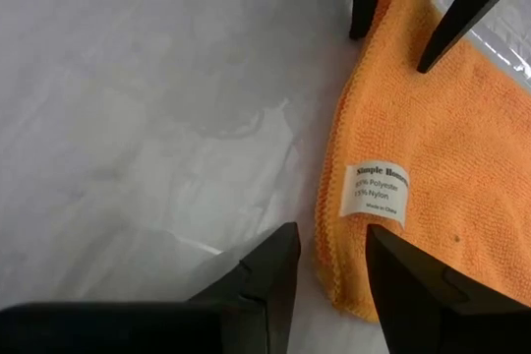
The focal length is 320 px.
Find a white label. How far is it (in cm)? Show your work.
Position in the image: (380, 192)
Opposite edges: (344, 187), (407, 197)
Apparent span = √((407 - 344)² + (197 - 187)²) = 64 px
True span ≈ 2.4 cm
Distance = focal length · true span / apparent span = 320 · 2.4 / 64 = 12.0 cm
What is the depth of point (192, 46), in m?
0.12
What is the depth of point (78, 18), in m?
0.10
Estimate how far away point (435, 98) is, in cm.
16.4
